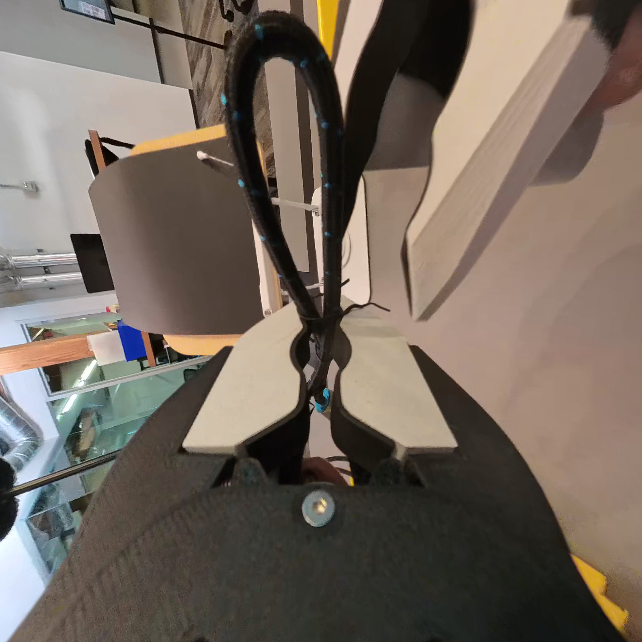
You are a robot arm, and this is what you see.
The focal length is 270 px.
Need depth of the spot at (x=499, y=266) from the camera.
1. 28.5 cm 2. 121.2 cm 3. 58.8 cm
1.
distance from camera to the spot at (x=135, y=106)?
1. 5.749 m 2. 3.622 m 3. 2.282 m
2.
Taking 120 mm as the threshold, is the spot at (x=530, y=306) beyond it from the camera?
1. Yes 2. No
1.
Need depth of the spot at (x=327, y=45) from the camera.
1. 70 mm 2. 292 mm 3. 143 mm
2.
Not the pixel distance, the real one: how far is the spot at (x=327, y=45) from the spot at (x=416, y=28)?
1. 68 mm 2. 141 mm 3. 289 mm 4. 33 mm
3.
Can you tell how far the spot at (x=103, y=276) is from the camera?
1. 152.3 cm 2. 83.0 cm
1.
